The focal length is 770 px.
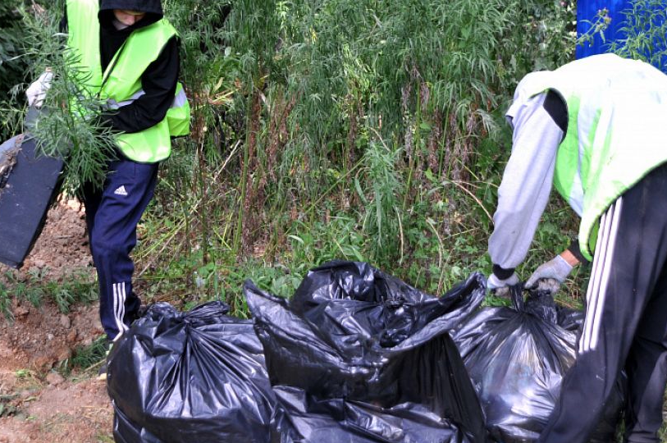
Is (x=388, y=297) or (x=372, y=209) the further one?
(x=372, y=209)

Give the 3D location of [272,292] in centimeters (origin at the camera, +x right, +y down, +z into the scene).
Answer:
(-28, 33, 354)

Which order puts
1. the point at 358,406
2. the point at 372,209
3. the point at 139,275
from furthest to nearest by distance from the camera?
the point at 139,275
the point at 372,209
the point at 358,406

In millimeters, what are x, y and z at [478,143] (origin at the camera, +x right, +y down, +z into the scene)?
(693, -375, 3714)

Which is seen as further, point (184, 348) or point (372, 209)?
point (372, 209)

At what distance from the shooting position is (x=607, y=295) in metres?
2.42

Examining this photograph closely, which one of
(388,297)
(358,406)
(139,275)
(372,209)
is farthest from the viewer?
(139,275)

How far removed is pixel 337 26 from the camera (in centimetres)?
375

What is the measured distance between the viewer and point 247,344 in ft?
9.22

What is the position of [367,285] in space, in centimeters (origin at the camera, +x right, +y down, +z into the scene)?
(13, 24, 287)

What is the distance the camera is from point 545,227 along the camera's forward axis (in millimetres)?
3732

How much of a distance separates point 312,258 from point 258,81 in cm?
95

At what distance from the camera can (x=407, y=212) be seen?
11.8 feet

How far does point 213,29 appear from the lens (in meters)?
3.98

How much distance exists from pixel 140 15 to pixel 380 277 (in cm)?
152

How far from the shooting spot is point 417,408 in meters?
2.43

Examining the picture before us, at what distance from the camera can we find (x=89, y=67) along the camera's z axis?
324 cm

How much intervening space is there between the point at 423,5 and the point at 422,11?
3 centimetres

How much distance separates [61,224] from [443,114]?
8.34 ft

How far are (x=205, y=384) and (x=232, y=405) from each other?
0.43 feet

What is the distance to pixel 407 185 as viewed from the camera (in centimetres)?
363

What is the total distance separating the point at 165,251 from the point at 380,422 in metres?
2.25

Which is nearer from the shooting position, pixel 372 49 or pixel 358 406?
pixel 358 406
